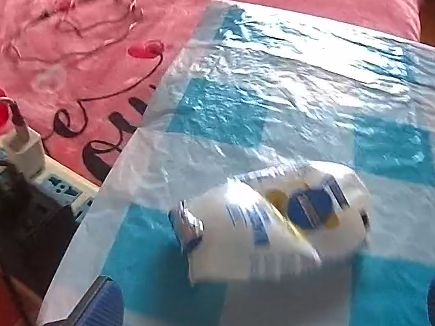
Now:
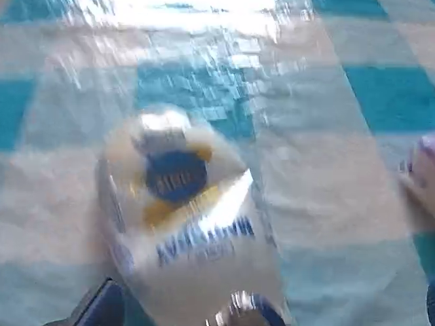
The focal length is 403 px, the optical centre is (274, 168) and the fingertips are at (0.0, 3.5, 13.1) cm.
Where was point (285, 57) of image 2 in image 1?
out of view
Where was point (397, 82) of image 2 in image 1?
out of view
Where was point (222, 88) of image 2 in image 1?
[414, 144]
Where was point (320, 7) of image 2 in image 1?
out of view
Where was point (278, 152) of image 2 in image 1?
out of view
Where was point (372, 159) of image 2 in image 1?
out of view
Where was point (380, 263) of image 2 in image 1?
out of view
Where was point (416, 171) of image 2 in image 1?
out of view
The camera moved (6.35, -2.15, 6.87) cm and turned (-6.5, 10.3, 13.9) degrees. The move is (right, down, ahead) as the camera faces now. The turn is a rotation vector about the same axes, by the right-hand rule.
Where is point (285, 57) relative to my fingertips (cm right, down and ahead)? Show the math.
Match in image 1: out of view, so can't triangulate
Estimated depth: about 22.1 cm
Right of the camera = (x - centre x) * depth / focal length = (285 - 274) * 22.1 / 403 = 0.6 cm
Down from the camera = (y - centre y) * depth / focal length = (57 - 168) * 22.1 / 403 = -6.1 cm
From the fingertips = (right, down, depth) - fingertips = (0.6, -6.1, 22.1) - (0.0, 3.5, 13.1) = (0.6, -9.6, 9.0) cm
Between the fingers? no
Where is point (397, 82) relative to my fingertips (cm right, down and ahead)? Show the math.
Match in image 1: out of view, so can't triangulate
Estimated depth: about 22.3 cm
Right of the camera: about 7.1 cm
Down from the camera: about -5.0 cm
From the fingertips = (right, down, depth) - fingertips = (7.1, -5.0, 22.3) - (0.0, 3.5, 13.1) = (7.1, -8.5, 9.2) cm
Between the fingers? no
